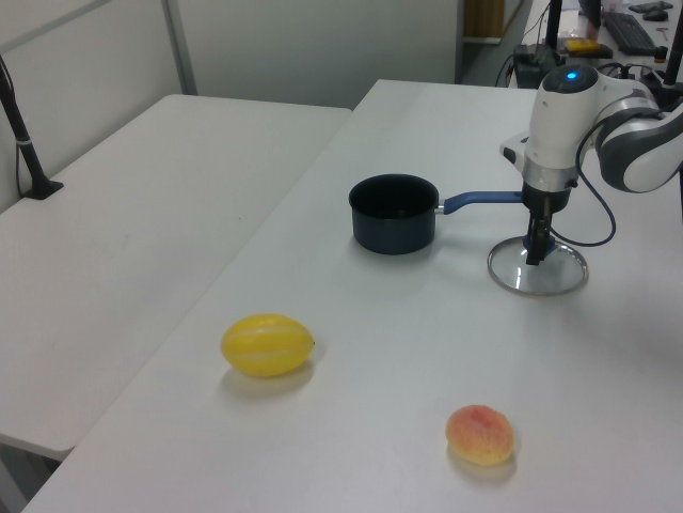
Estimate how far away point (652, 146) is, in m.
0.84
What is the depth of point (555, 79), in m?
0.89
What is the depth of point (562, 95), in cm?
87.8
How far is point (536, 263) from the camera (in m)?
1.11
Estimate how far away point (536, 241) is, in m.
1.05
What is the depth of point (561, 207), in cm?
103.6
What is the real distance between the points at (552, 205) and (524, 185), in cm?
5.4
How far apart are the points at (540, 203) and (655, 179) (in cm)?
19.8
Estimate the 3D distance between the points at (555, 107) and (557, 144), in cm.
6.0
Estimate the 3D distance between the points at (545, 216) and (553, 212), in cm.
1.3
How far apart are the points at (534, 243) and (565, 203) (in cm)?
7.8
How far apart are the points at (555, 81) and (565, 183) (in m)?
0.16
